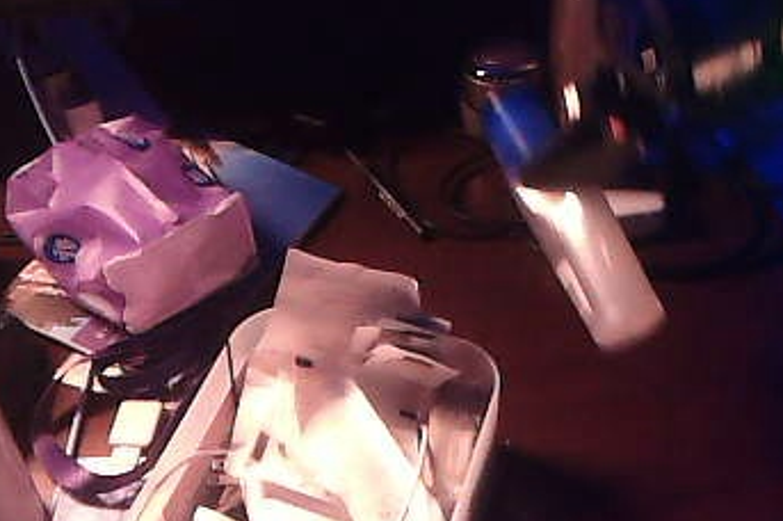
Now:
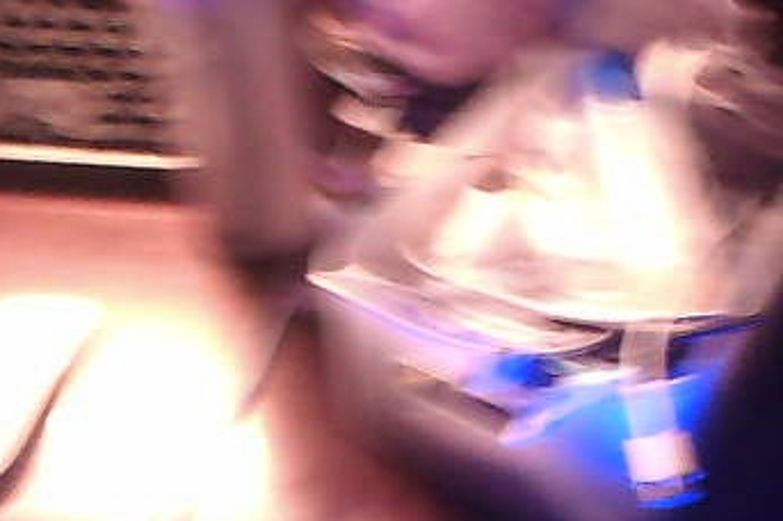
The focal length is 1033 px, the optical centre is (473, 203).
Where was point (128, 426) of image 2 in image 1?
out of view
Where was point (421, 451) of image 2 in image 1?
out of view
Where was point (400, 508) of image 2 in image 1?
out of view
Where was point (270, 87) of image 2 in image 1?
out of view
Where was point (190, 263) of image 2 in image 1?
out of view
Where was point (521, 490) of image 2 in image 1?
out of view
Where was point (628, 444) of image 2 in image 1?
out of view
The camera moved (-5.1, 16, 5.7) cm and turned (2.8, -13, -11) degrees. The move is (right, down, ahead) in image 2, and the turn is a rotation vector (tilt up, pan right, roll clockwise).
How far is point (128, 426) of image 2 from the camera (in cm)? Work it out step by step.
In image 1: out of view, so can't triangulate
Depth by eye ≈ 44.6 cm
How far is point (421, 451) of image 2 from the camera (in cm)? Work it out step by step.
In image 1: out of view, so can't triangulate
Depth by eye ≈ 41.5 cm
